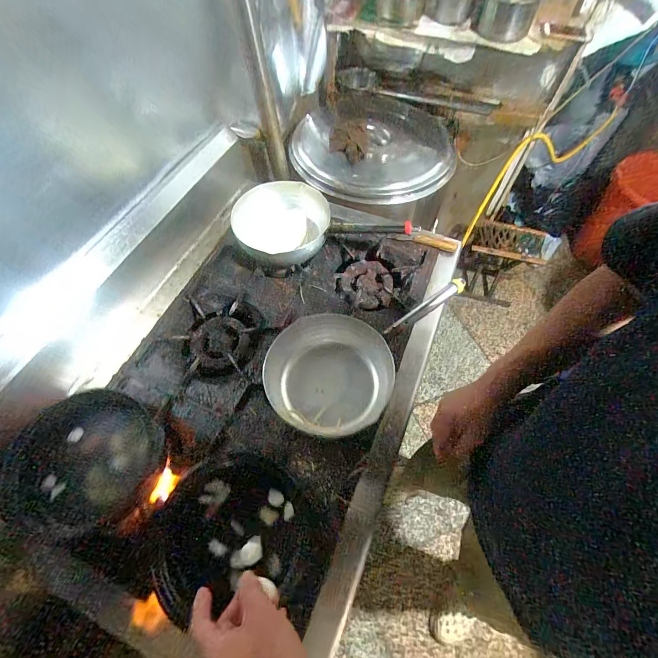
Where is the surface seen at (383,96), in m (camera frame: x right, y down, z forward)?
(0.217, -0.925, 1.312)

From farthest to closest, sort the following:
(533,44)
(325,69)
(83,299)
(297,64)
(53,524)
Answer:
(325,69) → (297,64) → (533,44) → (83,299) → (53,524)

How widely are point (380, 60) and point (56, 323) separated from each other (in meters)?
1.425

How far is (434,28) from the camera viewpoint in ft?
3.703

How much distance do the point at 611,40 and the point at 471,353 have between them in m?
1.164

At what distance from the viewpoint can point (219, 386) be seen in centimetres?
69.6

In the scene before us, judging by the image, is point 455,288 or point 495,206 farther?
point 495,206

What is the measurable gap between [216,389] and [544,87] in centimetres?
142.0

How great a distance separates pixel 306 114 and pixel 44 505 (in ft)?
4.527

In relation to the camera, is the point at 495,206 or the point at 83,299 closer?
the point at 83,299

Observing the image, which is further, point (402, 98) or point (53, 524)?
point (402, 98)

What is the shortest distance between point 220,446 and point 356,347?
0.326 metres

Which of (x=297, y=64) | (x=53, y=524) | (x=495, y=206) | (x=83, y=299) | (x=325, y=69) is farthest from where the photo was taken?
(x=495, y=206)

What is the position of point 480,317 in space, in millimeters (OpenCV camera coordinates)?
(767, -57, 1673)

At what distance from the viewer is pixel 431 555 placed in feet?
3.913

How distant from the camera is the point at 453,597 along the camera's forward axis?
112.6cm

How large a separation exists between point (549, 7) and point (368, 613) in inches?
77.28

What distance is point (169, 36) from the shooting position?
2.872 ft

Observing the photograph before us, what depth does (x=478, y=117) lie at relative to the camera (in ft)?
4.019

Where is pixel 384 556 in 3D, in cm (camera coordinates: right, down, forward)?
(20.2, 82.3, 119.4)

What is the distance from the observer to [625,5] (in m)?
0.929

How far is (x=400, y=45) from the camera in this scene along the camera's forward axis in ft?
3.742

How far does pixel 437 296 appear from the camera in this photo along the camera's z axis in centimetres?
66.3
